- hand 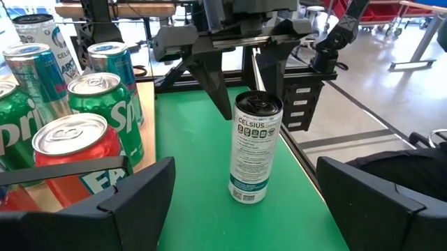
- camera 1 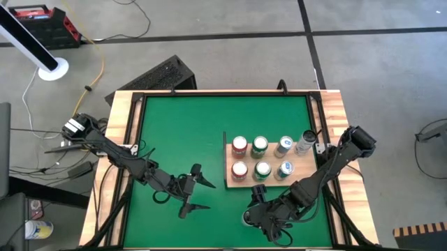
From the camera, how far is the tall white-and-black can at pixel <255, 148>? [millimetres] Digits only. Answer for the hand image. 270
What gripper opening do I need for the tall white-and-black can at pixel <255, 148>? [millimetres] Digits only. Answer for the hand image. 55
